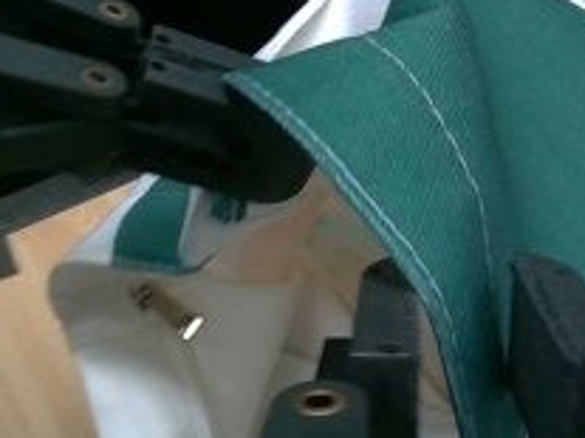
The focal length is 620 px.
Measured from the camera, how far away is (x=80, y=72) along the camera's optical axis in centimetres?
12.1

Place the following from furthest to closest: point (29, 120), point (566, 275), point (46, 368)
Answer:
point (46, 368) → point (29, 120) → point (566, 275)

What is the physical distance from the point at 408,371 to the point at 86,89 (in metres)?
0.079

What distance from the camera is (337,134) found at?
4.57 inches

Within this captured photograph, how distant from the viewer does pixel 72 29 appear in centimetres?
13.2

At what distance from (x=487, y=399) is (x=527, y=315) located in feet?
0.053

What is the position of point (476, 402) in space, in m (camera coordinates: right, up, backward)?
(0.028, -0.028, -0.089)

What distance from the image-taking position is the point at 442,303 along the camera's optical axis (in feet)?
0.294

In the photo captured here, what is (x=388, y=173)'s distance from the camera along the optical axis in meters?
0.115

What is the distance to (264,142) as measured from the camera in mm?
136

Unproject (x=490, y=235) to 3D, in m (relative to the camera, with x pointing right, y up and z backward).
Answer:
(0.037, -0.003, -0.111)

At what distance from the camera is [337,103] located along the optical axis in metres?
0.120

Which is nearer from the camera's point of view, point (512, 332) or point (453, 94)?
point (512, 332)

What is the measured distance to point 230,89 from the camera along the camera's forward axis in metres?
0.131

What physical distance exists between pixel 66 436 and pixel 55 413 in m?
0.016

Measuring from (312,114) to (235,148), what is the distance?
0.088 feet

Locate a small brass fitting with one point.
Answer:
(165,309)

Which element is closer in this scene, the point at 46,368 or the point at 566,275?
the point at 566,275
